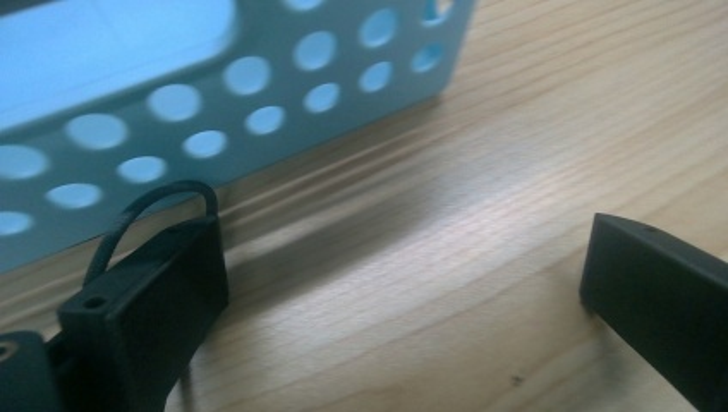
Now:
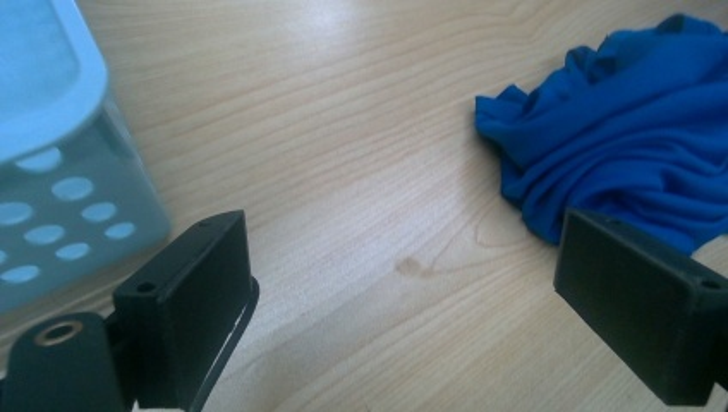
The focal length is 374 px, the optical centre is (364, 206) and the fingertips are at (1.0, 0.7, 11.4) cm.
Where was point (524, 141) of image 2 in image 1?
out of view
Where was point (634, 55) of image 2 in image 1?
out of view
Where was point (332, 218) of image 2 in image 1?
[625, 95]
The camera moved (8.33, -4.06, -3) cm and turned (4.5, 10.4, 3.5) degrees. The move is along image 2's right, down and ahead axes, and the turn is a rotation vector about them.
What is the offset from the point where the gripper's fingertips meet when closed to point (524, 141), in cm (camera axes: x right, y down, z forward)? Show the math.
Match in image 1: out of view, so can't triangulate
Estimated depth ≈ 17.4 cm
Right of the camera = (x - centre x) * depth / focal length = (524 - 364) * 17.4 / 374 = 7.4 cm
Down from the camera = (y - centre y) * depth / focal length = (141 - 206) * 17.4 / 374 = -3.0 cm
From the fingertips = (right, down, depth) - fingertips = (7.4, -3.0, 17.4) - (1.0, 0.7, 11.4) = (6.4, -3.7, 6.0) cm
Would the fingertips close on that exact spot? no
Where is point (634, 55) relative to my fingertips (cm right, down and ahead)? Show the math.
Match in image 1: out of view, so can't triangulate
Estimated depth ≈ 16.7 cm
Right of the camera ≈ 12.2 cm
Down from the camera ≈ -6.8 cm
From the fingertips = (right, down, depth) - fingertips = (12.2, -6.8, 16.7) - (1.0, 0.7, 11.4) = (11.2, -7.5, 5.3) cm
Would the fingertips close on that exact spot? no
